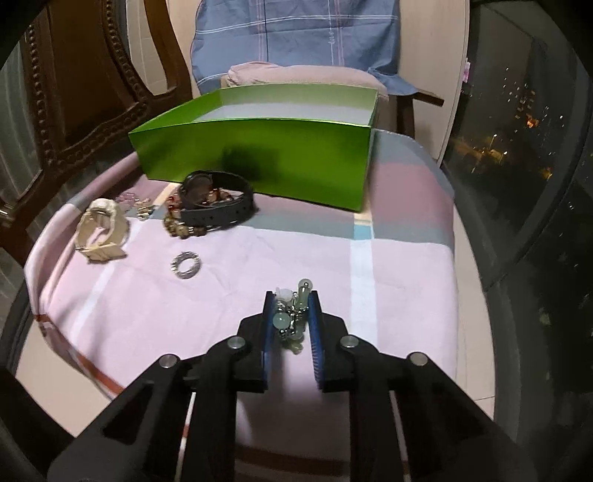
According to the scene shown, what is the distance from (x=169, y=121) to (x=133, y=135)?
7.2 cm

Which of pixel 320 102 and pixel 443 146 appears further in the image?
pixel 443 146

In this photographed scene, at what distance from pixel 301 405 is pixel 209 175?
18.7cm

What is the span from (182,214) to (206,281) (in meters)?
0.06

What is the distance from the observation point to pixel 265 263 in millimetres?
153

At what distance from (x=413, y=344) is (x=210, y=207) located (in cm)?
16.4

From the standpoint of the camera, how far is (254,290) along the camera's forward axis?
0.457 feet

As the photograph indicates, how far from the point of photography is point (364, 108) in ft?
0.91

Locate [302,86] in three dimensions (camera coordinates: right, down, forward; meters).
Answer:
(0.014, -0.232, 0.287)

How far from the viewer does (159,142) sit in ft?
0.65

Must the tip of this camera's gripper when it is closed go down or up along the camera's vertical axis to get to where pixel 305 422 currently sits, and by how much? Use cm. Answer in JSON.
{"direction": "down", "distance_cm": 5.2}

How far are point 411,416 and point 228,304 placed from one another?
0.378ft

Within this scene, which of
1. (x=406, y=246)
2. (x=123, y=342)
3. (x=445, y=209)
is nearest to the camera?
(x=123, y=342)

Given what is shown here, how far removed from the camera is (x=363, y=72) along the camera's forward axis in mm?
515

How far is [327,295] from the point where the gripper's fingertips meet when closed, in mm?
20

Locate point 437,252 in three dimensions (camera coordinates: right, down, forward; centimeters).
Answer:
(10.7, 0.9, 14.6)

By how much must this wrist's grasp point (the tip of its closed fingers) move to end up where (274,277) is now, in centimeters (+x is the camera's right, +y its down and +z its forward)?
(-1.3, -1.3, 1.6)

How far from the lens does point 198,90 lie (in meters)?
0.80

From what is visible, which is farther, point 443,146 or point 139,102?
point 443,146

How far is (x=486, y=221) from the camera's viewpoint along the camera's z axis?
25.14 inches

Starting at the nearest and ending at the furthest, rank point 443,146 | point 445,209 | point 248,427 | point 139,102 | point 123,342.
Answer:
1. point 248,427
2. point 123,342
3. point 445,209
4. point 139,102
5. point 443,146

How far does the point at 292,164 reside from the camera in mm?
172

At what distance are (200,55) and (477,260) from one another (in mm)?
1437

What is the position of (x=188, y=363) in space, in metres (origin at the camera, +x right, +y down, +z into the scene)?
(-0.038, 0.045, 0.068)

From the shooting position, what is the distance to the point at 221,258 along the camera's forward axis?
0.519 ft

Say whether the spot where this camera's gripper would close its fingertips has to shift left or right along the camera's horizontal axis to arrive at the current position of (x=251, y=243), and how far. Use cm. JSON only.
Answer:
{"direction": "left", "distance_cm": 3.2}
